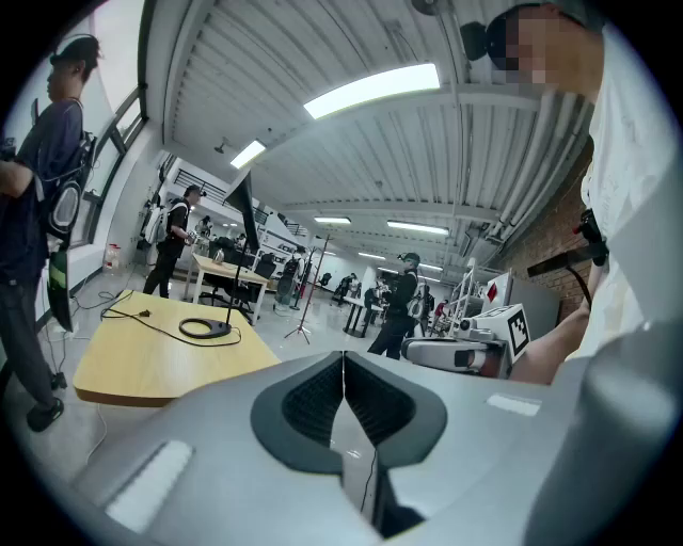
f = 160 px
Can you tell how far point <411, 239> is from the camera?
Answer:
14.4 feet
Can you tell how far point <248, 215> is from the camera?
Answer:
1.8 feet
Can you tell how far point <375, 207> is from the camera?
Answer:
10.1 feet
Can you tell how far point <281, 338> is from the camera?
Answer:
7.2 feet
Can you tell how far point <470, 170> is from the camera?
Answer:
4.9 feet
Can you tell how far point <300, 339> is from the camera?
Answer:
7.9 feet
